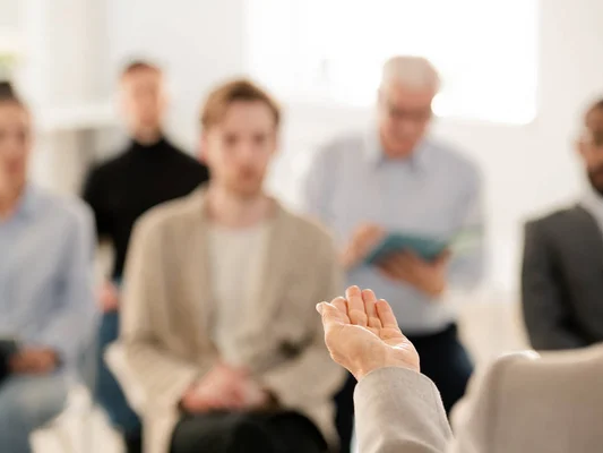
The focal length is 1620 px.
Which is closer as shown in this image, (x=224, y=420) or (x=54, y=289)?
(x=224, y=420)

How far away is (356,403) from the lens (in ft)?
4.48

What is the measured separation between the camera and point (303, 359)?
126 inches

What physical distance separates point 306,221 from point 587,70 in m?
2.40

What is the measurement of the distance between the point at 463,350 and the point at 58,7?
3376 millimetres

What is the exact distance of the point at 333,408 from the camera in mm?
3371

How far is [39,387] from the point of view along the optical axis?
11.7 ft

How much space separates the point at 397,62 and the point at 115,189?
1.07m

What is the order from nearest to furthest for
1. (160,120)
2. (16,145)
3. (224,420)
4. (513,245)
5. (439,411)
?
(439,411) → (224,420) → (16,145) → (160,120) → (513,245)

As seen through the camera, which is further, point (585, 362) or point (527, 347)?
point (527, 347)

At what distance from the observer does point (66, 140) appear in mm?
6732

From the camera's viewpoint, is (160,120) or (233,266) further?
(160,120)

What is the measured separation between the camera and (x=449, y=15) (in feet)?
20.4

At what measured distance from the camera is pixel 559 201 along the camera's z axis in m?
5.65

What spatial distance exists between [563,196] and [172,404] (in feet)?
9.04

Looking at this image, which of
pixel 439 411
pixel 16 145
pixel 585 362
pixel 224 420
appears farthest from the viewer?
pixel 16 145

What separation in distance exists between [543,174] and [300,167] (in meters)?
1.09

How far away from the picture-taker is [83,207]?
4.02 meters

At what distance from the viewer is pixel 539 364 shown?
3.66 ft

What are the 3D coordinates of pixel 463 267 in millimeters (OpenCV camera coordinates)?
(384, 98, 3859)

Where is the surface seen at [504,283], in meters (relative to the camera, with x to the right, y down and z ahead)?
(0.72, 0.20, 5.81)

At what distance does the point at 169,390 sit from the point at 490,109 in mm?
3189

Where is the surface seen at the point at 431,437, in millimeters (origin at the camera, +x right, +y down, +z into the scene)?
(105, 170, 1309)
